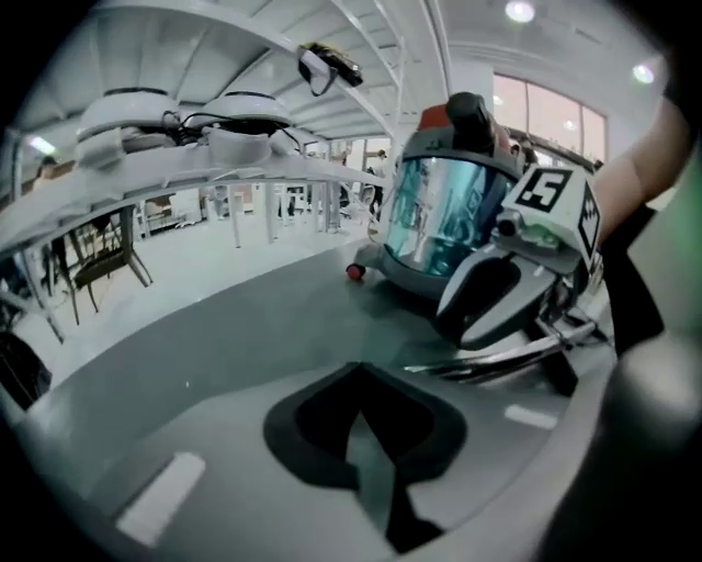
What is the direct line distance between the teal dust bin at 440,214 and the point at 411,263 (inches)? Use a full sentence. The distance of the teal dust bin at 440,214 from the point at 411,263 is about 4.4 inches.
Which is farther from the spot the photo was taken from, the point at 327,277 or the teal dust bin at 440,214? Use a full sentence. Given the point at 327,277 and the teal dust bin at 440,214, the farther one from the lens is the point at 327,277.
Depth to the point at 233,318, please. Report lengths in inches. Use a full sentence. The point at 233,318 appears at a camera distance of 10.8 inches.
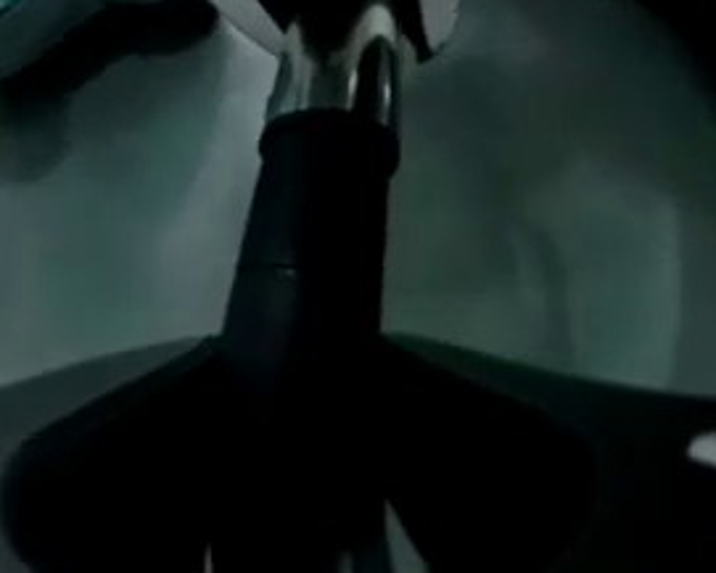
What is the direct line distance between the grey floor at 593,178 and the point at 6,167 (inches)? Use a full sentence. The distance of the grey floor at 593,178 from the point at 6,167 is about 16.9 inches.
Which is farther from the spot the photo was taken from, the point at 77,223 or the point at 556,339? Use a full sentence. Given the point at 77,223 and the point at 556,339, the farther one from the lens is the point at 77,223.
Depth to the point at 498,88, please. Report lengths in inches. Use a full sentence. The point at 498,88 appears at a camera distance of 8.6 inches.
